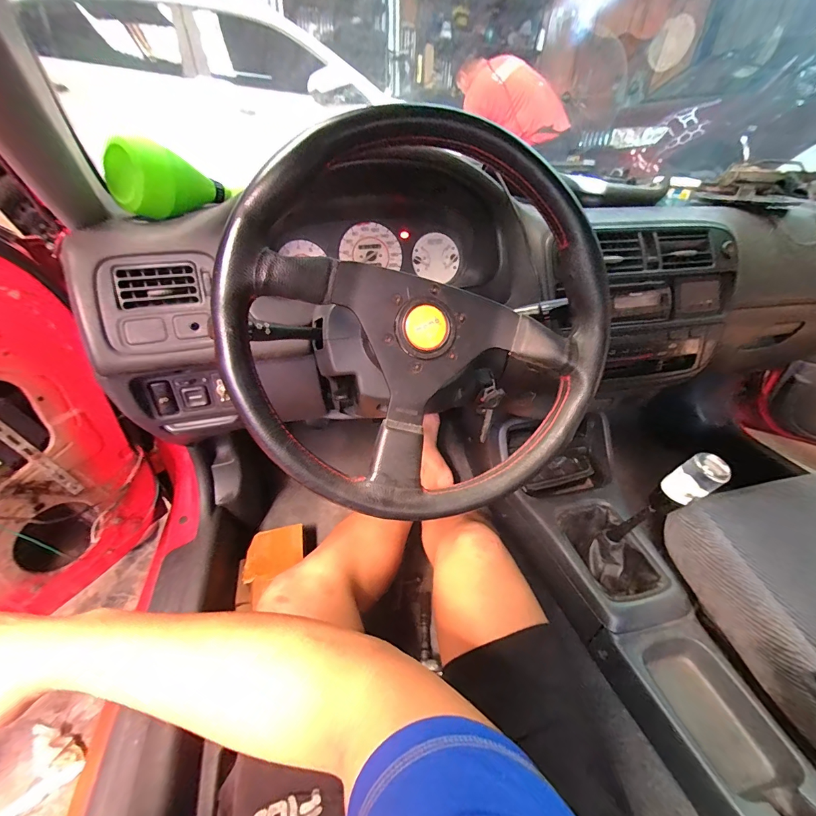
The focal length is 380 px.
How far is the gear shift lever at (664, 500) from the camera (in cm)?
55.4
